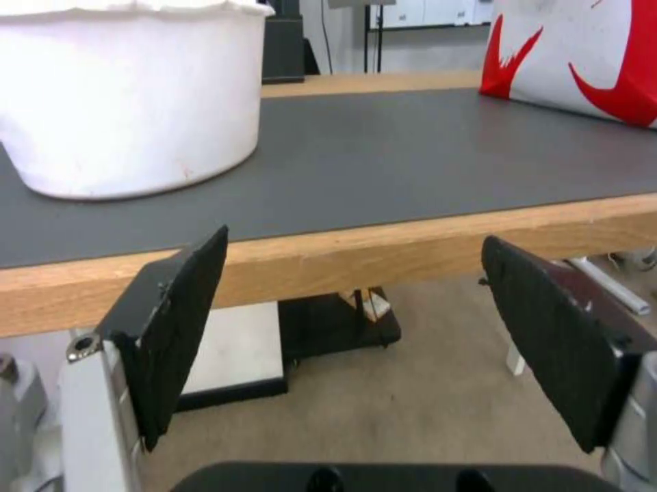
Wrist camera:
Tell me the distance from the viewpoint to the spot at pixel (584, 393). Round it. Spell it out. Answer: Eight centimetres
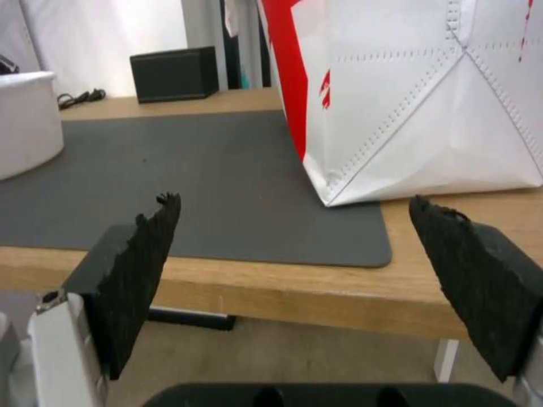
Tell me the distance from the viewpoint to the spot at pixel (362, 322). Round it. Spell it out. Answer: Eighteen centimetres
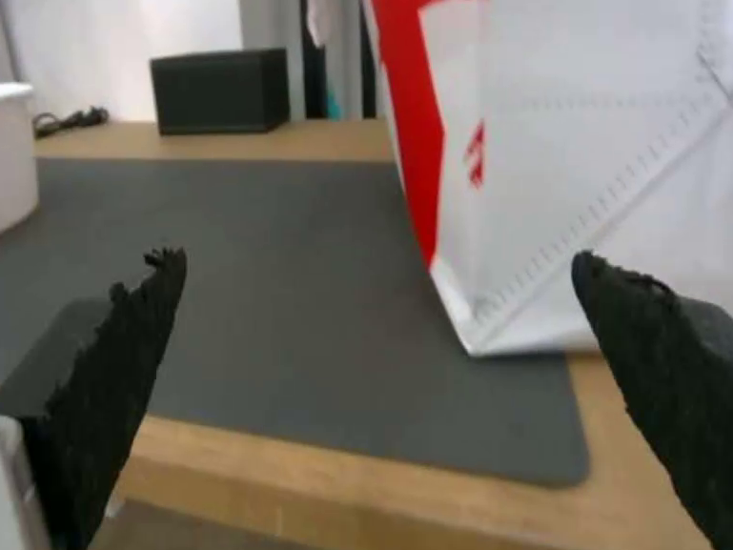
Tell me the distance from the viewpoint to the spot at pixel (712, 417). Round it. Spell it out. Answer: Eight centimetres
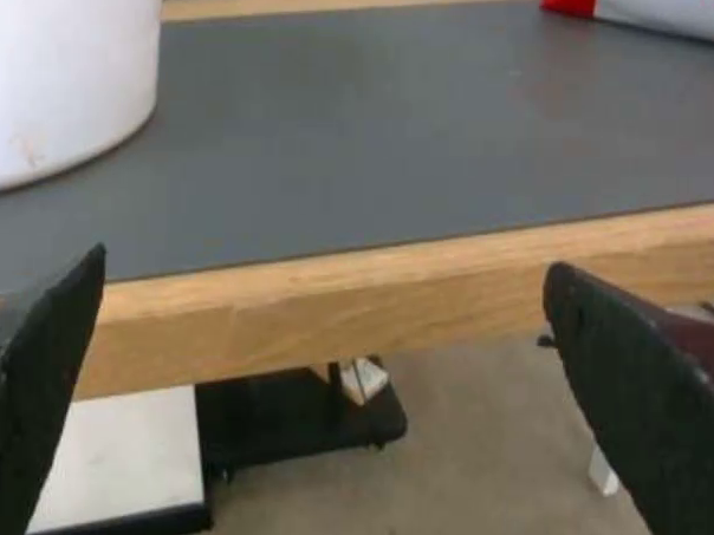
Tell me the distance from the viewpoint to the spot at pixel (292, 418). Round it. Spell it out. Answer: One hundred twenty-five centimetres
